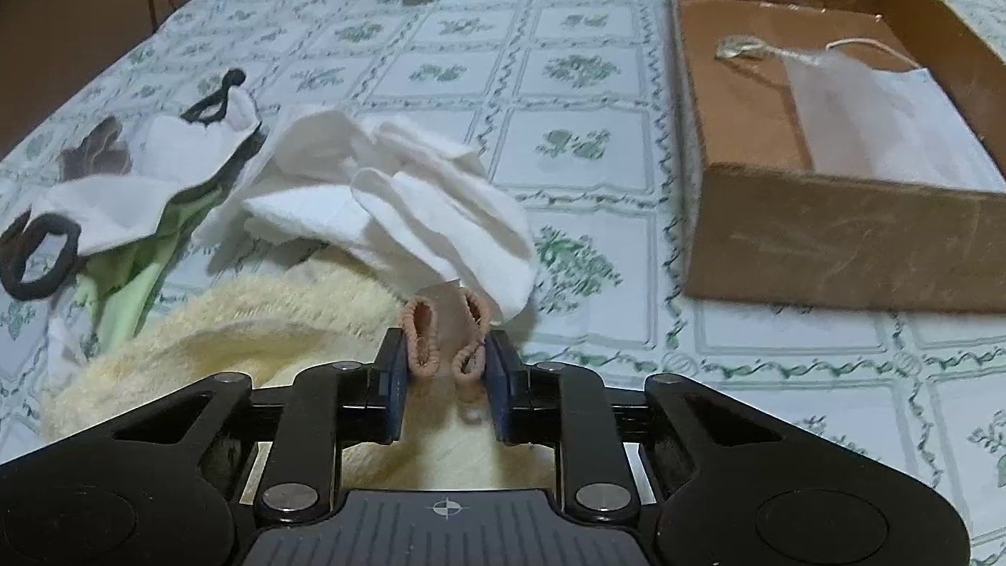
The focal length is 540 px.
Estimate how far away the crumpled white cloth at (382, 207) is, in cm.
22.1
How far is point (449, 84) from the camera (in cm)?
35.3
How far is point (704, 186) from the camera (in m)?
0.161
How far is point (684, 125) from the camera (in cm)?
24.5
